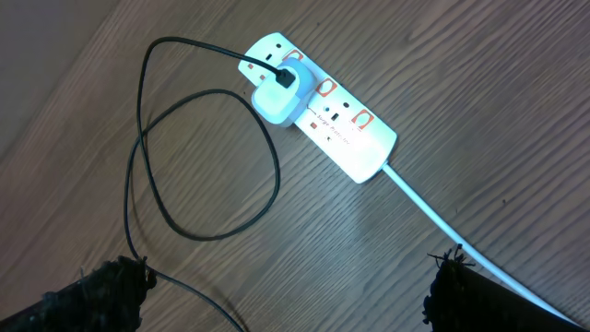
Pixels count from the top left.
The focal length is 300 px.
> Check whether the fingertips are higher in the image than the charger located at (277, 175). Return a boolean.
False.
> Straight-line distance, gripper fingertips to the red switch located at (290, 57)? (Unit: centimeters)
26 centimeters away.
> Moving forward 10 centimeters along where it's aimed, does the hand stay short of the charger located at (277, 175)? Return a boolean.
True
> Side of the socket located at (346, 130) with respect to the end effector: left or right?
It's right for the socket located at (346, 130).
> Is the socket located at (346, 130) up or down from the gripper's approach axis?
In the gripper's own frame, the vertical direction toward the socket located at (346, 130) is down.
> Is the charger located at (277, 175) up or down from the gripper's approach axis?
In gripper coordinates, pointing straight at the charger located at (277, 175) requires the gripper to move down.
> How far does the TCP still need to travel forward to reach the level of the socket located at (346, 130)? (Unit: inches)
That'd be 9 inches.
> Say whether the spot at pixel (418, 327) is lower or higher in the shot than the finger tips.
The spot at pixel (418, 327) is lower in the shot.
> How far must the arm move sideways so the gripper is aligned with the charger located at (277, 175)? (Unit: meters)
For the charger located at (277, 175): 0.02 meters to the left.
